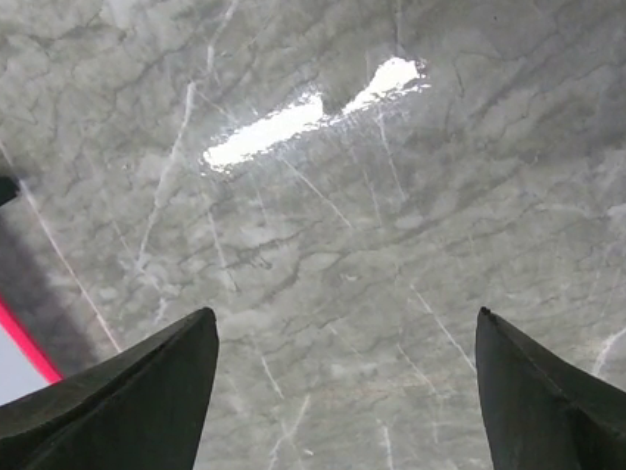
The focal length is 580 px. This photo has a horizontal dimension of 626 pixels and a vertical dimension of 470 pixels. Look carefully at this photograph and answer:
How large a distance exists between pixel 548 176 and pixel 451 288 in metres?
0.06

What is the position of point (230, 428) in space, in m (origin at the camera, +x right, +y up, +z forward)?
(-0.044, -0.103, 0.310)

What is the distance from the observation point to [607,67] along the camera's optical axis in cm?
14.6

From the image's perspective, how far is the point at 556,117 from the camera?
0.518 ft

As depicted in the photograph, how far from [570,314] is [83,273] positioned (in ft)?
0.66

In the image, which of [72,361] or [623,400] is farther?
[72,361]

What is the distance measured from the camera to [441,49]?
0.510ft

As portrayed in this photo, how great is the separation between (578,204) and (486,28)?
0.204 ft

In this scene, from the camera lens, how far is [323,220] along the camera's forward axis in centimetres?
20.4

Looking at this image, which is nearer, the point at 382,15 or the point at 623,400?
the point at 623,400

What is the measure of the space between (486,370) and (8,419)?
3.67 inches

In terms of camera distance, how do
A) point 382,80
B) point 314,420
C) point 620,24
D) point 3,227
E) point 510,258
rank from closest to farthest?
point 620,24 → point 382,80 → point 510,258 → point 3,227 → point 314,420

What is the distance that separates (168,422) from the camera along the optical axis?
4.57 inches

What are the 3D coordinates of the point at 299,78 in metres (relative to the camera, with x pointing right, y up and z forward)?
(-0.004, 0.046, 0.172)

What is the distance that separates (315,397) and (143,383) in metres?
0.18

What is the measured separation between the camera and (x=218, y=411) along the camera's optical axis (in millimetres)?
303

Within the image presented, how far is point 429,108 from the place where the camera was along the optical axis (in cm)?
16.7

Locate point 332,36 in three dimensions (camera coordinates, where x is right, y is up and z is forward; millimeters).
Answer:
(5, 55, 161)

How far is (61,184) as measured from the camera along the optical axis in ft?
0.74

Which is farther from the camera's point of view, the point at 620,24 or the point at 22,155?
the point at 22,155

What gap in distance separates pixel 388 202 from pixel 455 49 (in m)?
0.06

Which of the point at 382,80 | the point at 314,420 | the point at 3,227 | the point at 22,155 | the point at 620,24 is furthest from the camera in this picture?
the point at 314,420

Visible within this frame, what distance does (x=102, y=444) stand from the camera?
0.291 ft
